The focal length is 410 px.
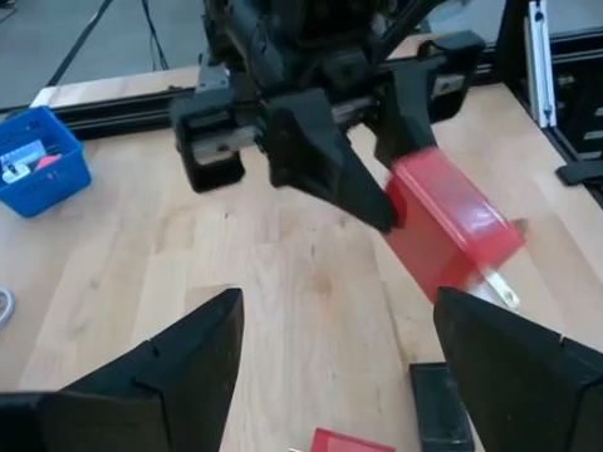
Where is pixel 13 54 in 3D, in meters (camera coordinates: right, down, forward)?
(-2.096, -1.245, 2.930)

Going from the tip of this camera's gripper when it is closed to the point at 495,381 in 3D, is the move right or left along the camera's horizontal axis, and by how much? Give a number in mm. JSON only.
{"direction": "right", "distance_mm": 28}

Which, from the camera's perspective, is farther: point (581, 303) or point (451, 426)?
point (581, 303)

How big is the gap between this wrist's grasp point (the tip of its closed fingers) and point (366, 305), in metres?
0.26

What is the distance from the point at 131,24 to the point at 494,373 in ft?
11.68

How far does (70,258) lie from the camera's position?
1.448 ft

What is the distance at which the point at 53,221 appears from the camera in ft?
1.58

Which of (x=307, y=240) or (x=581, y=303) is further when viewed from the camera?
(x=307, y=240)

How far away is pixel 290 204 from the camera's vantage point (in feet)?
1.50

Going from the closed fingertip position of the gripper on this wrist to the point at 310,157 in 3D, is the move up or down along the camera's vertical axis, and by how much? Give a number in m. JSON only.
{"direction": "up", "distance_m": 0.054}

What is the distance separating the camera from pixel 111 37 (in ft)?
9.53

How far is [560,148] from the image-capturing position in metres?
0.47

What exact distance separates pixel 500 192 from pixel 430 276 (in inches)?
12.00

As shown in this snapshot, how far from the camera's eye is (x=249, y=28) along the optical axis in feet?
0.81

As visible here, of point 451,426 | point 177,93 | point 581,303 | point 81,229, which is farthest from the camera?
point 177,93

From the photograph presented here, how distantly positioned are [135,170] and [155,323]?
241 millimetres

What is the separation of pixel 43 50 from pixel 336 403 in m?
3.52

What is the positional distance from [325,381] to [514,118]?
403 mm

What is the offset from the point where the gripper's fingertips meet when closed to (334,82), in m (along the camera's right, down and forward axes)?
(0.008, -0.096, 0.106)

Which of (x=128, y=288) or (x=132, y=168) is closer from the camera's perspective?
(x=128, y=288)

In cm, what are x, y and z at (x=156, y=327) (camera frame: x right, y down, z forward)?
(-13.4, 9.3, 37.2)

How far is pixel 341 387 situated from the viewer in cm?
31.8

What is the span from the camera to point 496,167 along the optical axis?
45.7cm

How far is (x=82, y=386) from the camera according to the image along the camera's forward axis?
0.06 m

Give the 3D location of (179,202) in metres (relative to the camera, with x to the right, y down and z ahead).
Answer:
(-0.144, -0.027, 0.479)

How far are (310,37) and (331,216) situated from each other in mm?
243

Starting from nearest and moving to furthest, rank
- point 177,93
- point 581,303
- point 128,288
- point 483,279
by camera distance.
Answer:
point 483,279 → point 581,303 → point 128,288 → point 177,93
